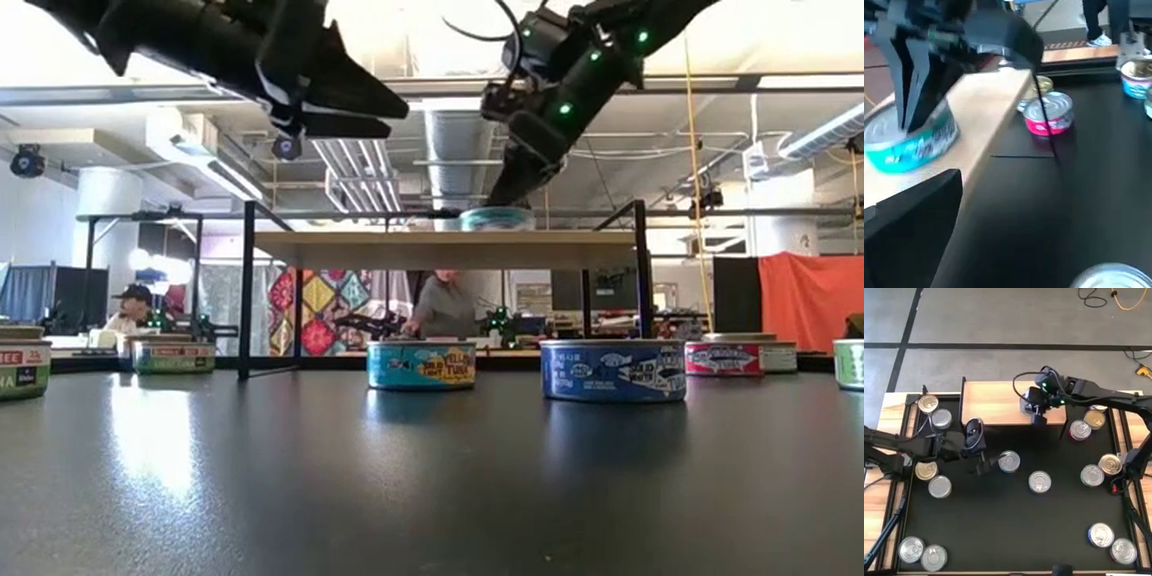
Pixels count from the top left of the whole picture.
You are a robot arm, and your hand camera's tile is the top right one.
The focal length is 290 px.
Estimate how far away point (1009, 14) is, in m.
0.189
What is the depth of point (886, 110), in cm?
28.0
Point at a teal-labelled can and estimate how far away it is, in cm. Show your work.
Position in the image: (905, 136)
Endpoints: (865, 155), (951, 112)
Size in the image = √((951 - 865)² + (155 - 112)²) = 96 px
Actual size ≈ 8.0 cm
Depth = focal length · actual size / size in the image = 290 · 8.0 / 96 = 24.2 cm
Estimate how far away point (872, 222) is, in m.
0.065
